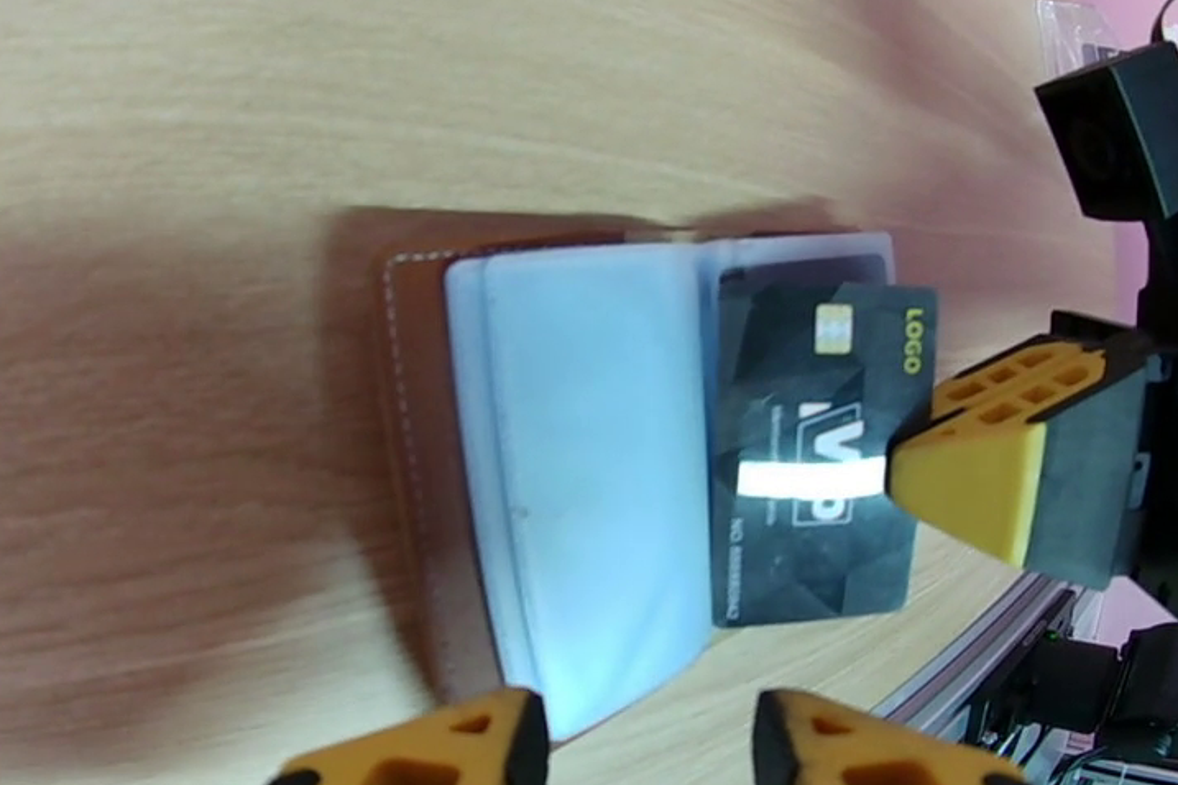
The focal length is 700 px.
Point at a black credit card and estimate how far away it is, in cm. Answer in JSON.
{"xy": [827, 357], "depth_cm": 15.6}
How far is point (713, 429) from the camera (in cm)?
15.6
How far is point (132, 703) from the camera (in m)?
0.083
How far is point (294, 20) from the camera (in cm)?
9.9
